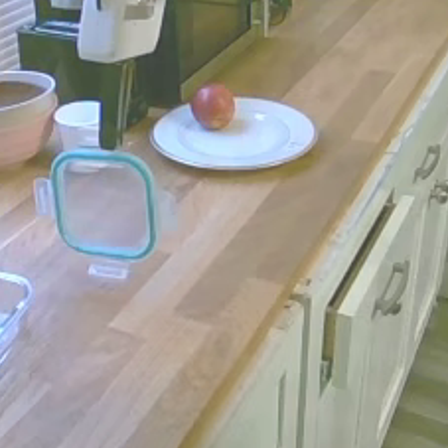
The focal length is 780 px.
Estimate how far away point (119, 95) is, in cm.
81.4
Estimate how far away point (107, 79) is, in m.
0.811
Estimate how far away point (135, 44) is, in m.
0.802
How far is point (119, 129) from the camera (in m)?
0.828
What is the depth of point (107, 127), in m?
0.831
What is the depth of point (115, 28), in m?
0.723
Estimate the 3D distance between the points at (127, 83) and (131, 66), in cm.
2.0
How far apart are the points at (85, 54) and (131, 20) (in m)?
0.072
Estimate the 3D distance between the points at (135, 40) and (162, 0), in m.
0.101
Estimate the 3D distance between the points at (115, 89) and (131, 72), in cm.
3.3
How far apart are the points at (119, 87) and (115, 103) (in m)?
0.018
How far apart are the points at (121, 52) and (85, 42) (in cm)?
4.5
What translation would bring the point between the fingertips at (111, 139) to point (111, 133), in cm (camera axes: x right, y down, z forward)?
0.0, -0.6, -1.0
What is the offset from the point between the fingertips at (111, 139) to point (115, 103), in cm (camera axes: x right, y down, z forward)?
0.5, -3.7, -2.4
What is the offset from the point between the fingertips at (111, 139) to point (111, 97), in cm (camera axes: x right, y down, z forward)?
0.1, -4.3, -2.6
